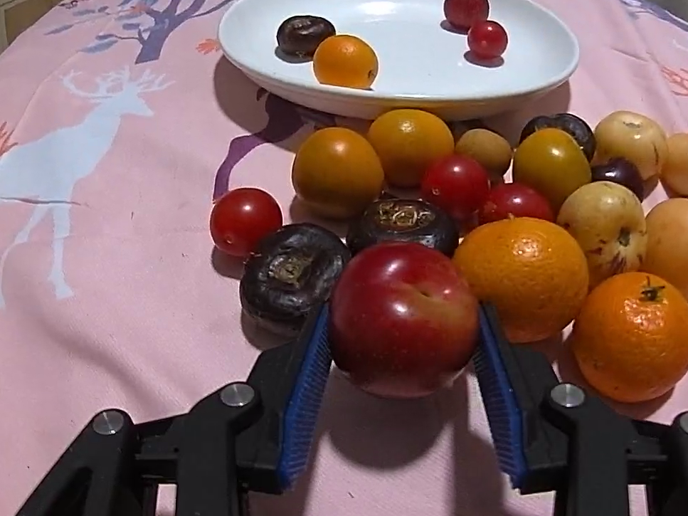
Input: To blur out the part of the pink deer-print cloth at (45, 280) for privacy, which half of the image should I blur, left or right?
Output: left
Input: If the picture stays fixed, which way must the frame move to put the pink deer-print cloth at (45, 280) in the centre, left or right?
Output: left
